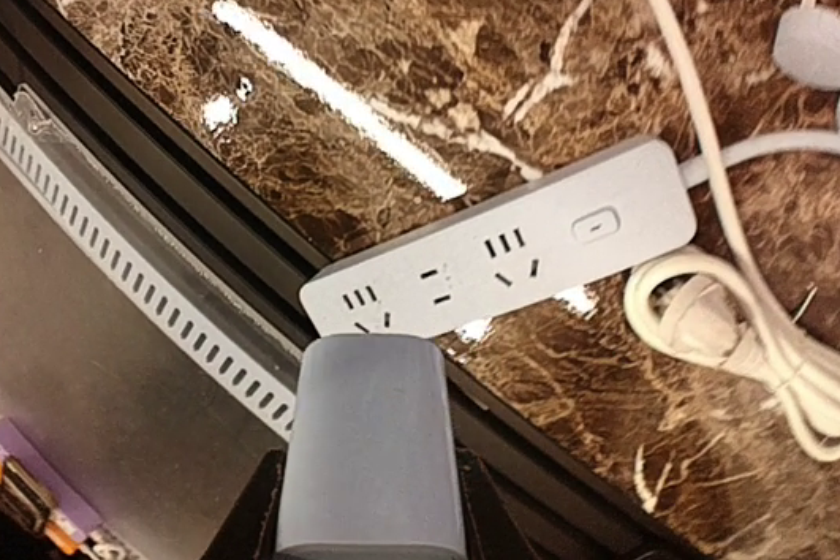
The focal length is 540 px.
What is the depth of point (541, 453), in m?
0.27
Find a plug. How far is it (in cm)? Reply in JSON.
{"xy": [700, 320], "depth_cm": 17.0}
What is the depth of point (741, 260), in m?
0.19
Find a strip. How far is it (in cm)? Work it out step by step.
Location: (503, 261)
Edges: (477, 204), (518, 307)
Apparent size = √((518 - 477)² + (307 - 204)²) = 111 px
Real size ≈ 4.6 cm
Depth = focal length · real size / apparent size = 540 · 4.6 / 111 = 22.4 cm
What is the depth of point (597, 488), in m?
0.26
